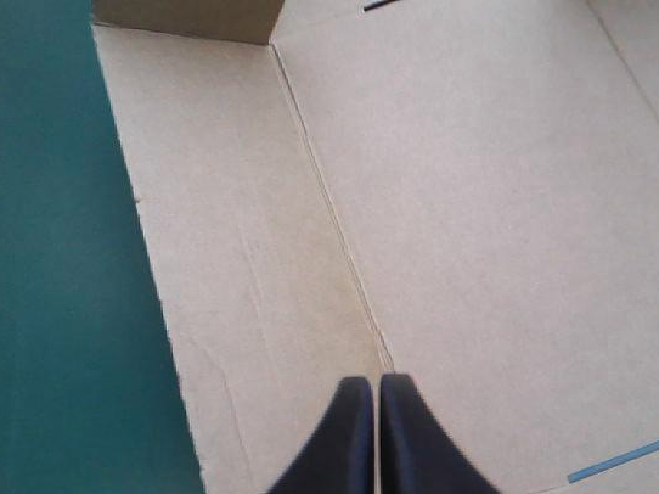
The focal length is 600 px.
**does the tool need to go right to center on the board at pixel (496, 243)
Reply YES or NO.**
YES.

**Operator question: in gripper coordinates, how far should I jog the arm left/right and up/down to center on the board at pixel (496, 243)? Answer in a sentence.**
To line the gripper up with the board at pixel (496, 243) in its own frame, it should move 0.066 m to the right and 0.029 m down.

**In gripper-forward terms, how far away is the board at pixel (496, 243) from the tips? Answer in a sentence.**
Moving straight along its axis, the tool tip reaches the level of the board at pixel (496, 243) after 0.191 m.

